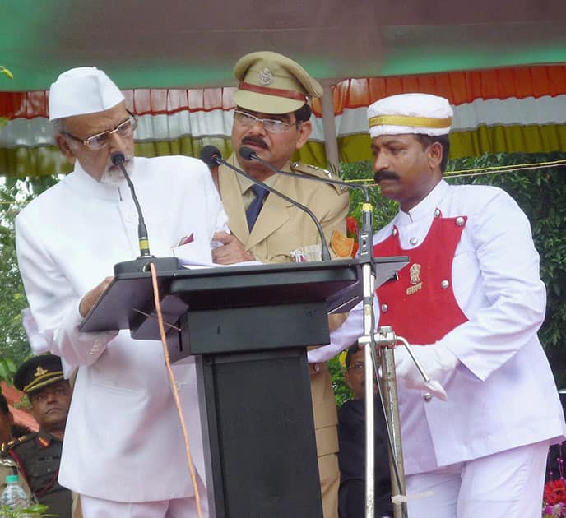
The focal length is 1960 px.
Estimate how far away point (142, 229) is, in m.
4.180
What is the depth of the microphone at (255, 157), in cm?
438.7
